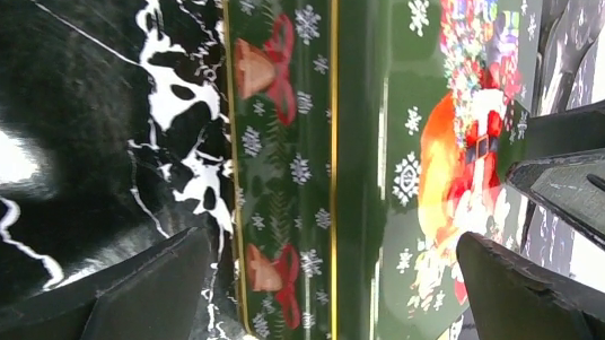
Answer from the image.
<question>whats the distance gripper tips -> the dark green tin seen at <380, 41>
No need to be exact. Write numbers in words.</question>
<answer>Three inches</answer>
